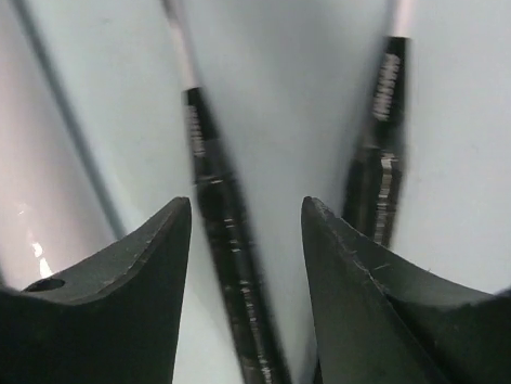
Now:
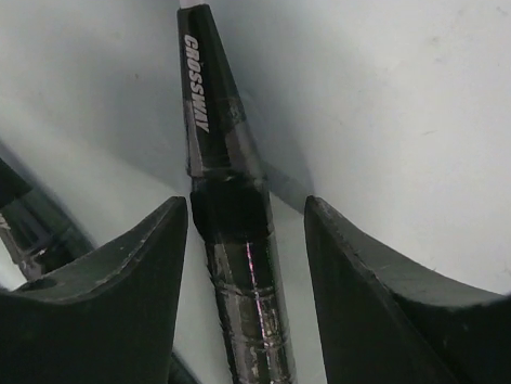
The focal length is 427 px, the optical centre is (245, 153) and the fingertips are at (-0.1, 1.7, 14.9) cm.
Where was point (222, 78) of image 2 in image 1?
[403, 89]
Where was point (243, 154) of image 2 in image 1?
[398, 141]
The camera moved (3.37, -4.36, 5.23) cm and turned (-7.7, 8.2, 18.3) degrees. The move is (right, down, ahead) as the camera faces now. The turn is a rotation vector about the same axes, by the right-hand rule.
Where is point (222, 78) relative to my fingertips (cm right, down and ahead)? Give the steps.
Match in image 1: (403, 89)
Lens distortion: small
Without the rotation = (403, 89) rotated by (7.7, -8.2, -18.3) degrees = (305, -4)
Disparity in x = 305 - 222 = 83 px
Pixels from centre = 305 - 245 = 60 px
Depth = (focal length · move right - pixels from centre · move ahead) / disparity = (427 · 3.37 - 60 · 5.23) / 83 = (1438.99 - 313.8) / 83 = 1125.19 / 83 = 13.6 cm
Right of the camera = (x - centre x) · depth / focal length = (222 - 245) · 13.6 / 427 = -0.7 cm
Down from the camera = (y - centre y) · depth / focal length = (78 - 153) · 13.6 / 427 = -2.4 cm
Offset = (right, down, depth) - fingertips = (-0.7, -2.4, 13.6) - (-0.1, 1.7, 14.9) = (-0.6, -4.1, -1.3) cm
Between the fingers? no
